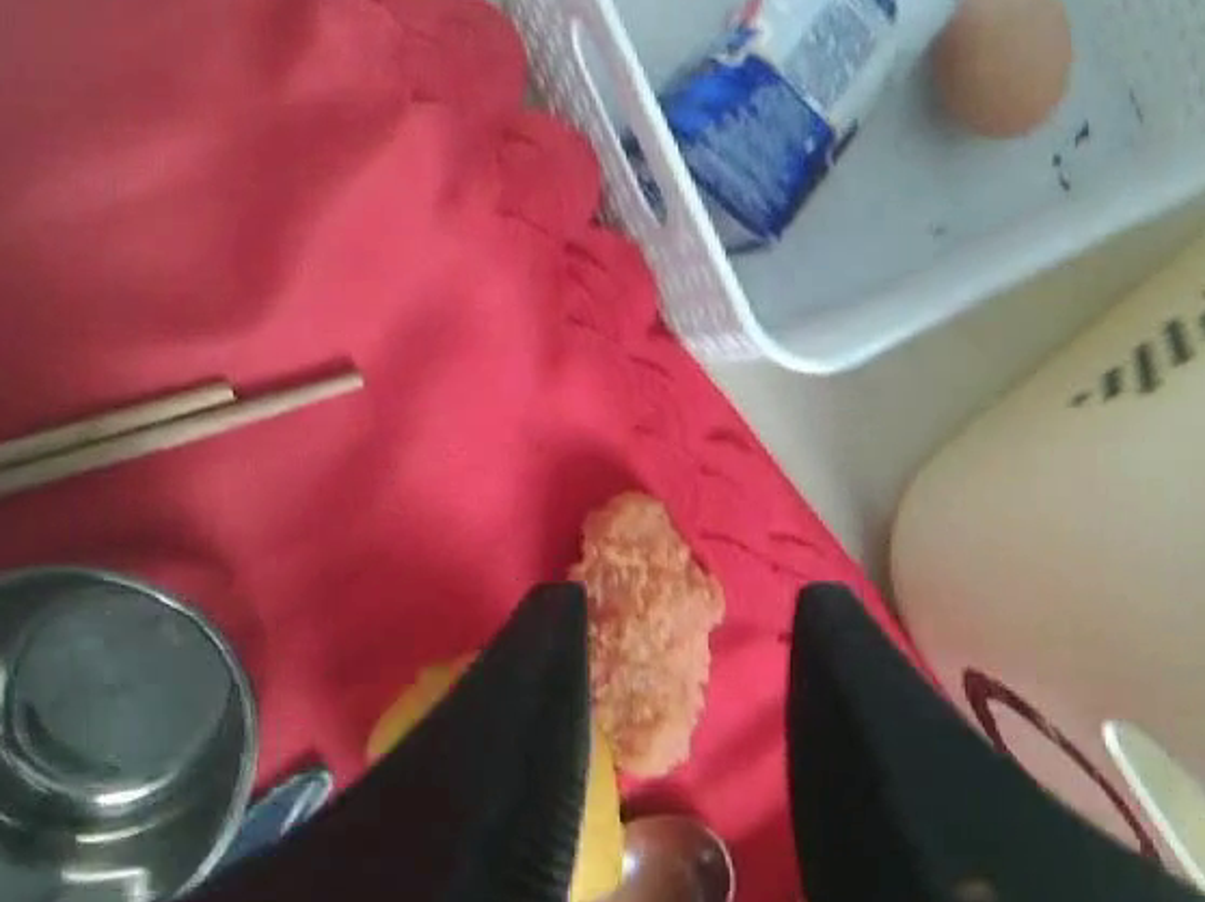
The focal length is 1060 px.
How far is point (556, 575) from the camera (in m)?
0.290
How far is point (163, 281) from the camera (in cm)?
26.6
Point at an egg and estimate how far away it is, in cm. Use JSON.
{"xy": [1003, 48], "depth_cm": 32.9}
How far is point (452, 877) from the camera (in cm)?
6.4
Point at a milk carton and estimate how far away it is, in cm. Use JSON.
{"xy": [791, 65], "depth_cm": 27.4}
